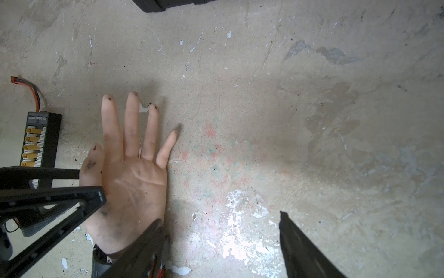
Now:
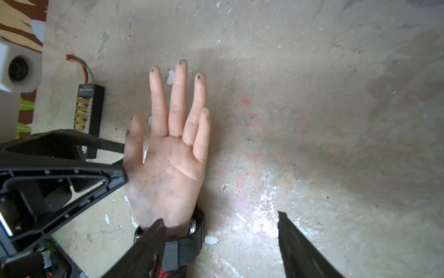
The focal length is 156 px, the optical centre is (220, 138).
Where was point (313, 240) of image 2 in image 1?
[274, 257]
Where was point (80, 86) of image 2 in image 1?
[29, 114]
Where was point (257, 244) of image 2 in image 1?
[227, 269]
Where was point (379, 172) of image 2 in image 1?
[319, 193]
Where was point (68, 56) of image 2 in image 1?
[13, 78]
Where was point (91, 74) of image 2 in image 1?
[45, 99]
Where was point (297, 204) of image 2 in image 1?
[259, 226]
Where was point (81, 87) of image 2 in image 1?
[31, 115]
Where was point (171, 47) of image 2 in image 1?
[137, 78]
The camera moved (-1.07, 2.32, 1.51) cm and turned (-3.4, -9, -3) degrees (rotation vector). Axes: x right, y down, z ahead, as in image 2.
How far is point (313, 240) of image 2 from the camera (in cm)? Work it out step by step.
Match in image 1: (274, 257)
Lens distortion: small, but non-square pixels can throw off triangulation
Depth ≈ 15.0 cm
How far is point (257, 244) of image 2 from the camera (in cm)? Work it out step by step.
Match in image 1: (227, 269)
Lens distortion: small, but non-square pixels can throw off triangulation
Depth ≈ 17.2 cm
